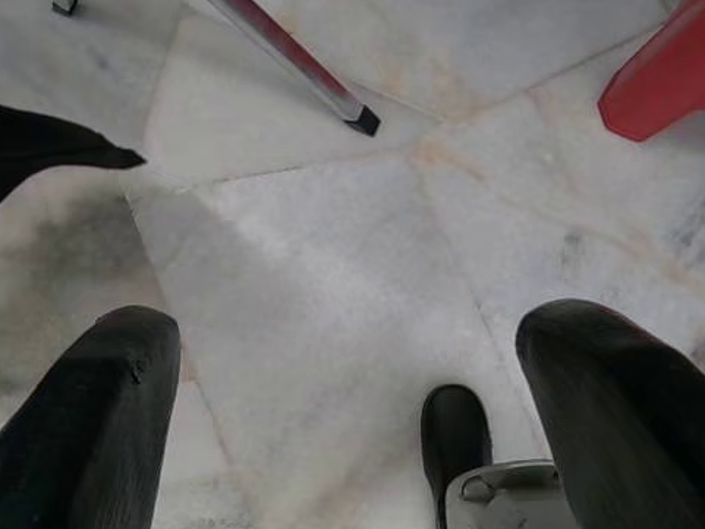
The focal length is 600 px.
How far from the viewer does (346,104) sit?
0.62m

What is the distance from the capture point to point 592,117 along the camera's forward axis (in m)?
0.66

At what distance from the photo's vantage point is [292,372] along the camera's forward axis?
0.65m

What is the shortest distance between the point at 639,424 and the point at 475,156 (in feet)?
2.02

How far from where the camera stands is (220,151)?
2.243 ft

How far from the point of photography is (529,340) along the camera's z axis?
100mm

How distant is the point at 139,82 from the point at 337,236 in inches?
11.88

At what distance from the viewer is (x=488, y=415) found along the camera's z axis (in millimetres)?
628

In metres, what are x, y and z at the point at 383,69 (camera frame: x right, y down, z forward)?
(0.034, -0.216, 0.681)

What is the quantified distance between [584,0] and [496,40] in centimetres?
10.1

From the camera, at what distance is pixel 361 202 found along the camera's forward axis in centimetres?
66.4

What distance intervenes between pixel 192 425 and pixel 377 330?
9.08 inches

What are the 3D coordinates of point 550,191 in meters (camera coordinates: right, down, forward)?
(0.209, -0.076, 0.651)

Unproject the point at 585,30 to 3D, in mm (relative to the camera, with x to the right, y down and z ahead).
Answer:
(250, -251, 670)

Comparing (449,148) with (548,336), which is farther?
(449,148)

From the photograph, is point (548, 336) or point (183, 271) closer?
point (548, 336)

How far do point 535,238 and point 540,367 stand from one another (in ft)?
1.89

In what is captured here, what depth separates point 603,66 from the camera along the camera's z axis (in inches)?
26.13

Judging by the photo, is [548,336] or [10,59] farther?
[10,59]

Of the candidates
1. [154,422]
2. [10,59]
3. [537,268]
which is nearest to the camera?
[154,422]

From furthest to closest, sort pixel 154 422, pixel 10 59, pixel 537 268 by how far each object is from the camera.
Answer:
pixel 10 59, pixel 537 268, pixel 154 422

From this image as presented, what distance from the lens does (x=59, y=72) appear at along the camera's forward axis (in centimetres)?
71.4

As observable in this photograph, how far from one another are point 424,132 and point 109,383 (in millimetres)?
631
